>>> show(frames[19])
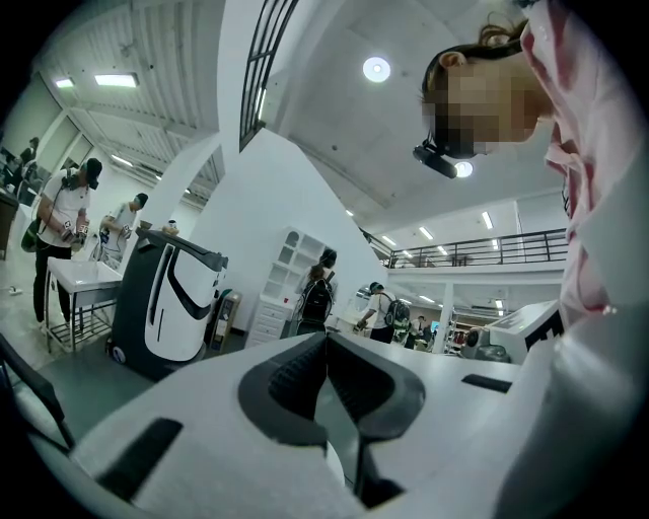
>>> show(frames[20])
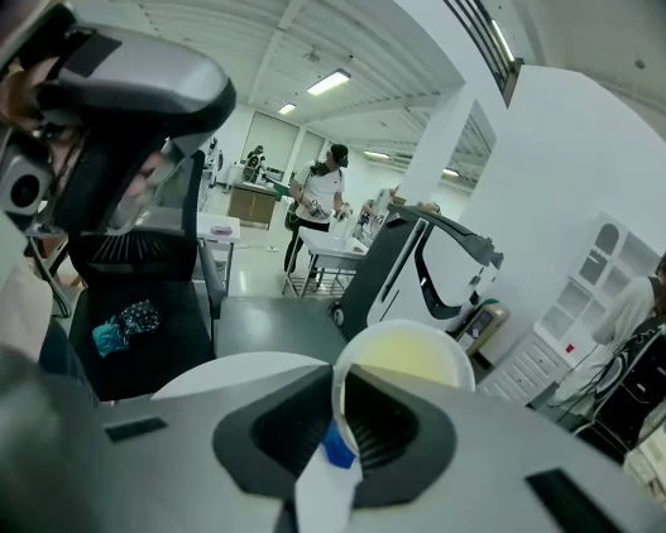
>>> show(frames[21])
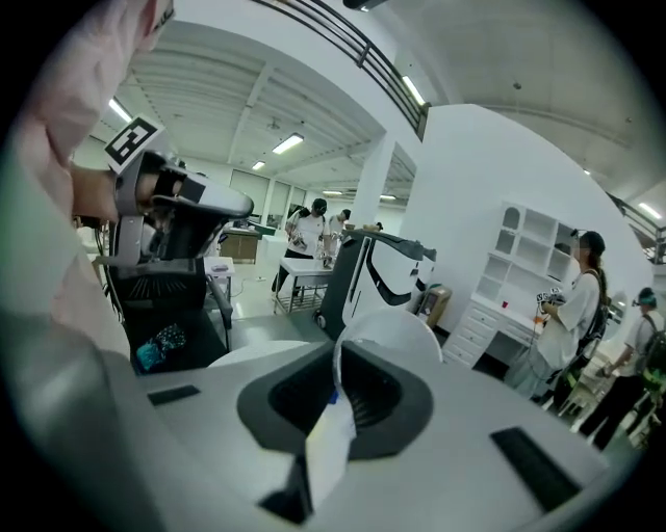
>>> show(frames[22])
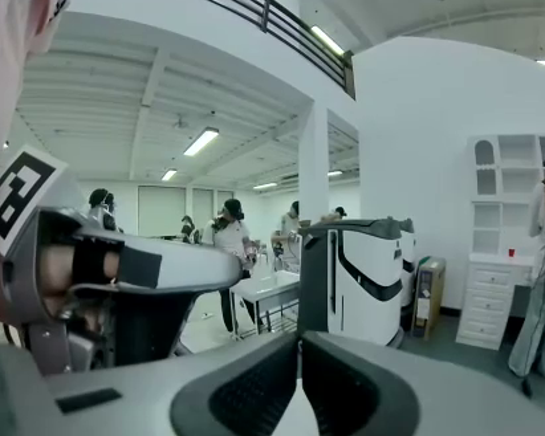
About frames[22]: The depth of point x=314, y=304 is 127 centimetres.
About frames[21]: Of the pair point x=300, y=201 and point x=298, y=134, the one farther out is point x=300, y=201.
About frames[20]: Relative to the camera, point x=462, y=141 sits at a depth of 250 centimetres.
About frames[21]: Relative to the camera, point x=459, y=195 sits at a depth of 169 centimetres.
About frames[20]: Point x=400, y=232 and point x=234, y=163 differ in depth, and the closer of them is point x=400, y=232.
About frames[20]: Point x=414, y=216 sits 101 centimetres from the camera.
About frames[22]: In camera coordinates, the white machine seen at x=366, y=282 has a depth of 103 centimetres.
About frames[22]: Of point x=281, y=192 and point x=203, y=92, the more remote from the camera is point x=281, y=192.
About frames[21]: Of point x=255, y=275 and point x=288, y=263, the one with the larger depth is point x=255, y=275.
